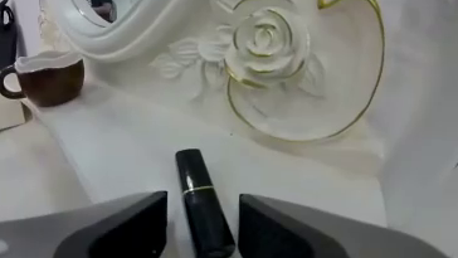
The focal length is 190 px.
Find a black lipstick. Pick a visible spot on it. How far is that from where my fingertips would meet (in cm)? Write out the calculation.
Where the fingertips would meet: pixel (191, 191), depth ≈ 10.7 cm
Black lipstick: pixel (204, 208), depth ≈ 9.5 cm
Forward = object depth - fingertip depth = 9.5 - 10.7 = -1.2 cm
Right of the fingertips ≈ 0.8 cm
Down from the fingertips ≈ 0.5 cm
Straight-line distance = sqrt(forward^2 + right^2 + down^2) = sqrt((-1.2)^2 + 0.8^2 + 0.5^2) = 1.5 cm
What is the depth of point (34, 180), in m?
0.22
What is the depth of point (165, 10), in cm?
16.3
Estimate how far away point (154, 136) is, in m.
0.19
